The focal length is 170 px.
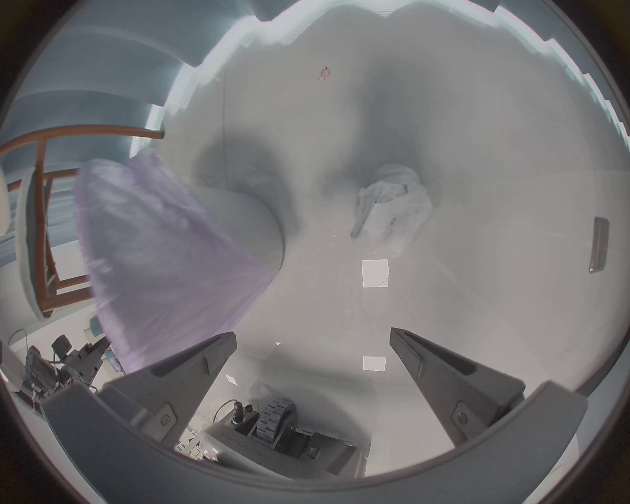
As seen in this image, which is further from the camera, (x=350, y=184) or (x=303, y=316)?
(x=303, y=316)

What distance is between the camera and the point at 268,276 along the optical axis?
10.16 inches

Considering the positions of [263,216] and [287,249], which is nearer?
[263,216]

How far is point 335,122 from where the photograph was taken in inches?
8.16

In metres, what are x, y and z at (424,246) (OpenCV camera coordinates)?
(0.150, -0.007, 0.206)

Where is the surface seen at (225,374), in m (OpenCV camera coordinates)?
(-0.322, 0.445, 0.493)

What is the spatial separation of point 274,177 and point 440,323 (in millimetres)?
352

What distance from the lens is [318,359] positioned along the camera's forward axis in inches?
12.28

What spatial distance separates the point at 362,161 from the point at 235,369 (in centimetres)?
63.8

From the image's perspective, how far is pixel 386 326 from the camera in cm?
24.8

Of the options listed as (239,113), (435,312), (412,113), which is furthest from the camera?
(239,113)

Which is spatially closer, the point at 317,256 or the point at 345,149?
the point at 345,149

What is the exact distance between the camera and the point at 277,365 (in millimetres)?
361

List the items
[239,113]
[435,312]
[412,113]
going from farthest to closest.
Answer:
[239,113], [435,312], [412,113]

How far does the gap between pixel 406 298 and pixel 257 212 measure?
0.25m

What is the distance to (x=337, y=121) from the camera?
0.675ft

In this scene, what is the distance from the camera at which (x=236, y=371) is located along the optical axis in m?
0.45

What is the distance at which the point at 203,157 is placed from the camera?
1.002ft

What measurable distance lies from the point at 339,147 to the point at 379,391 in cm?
45.6

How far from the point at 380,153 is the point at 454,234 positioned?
147 mm

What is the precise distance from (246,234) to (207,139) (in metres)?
0.29

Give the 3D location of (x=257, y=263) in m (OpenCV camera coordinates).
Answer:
(-0.073, 0.014, 0.214)

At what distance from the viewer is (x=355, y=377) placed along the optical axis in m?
0.29
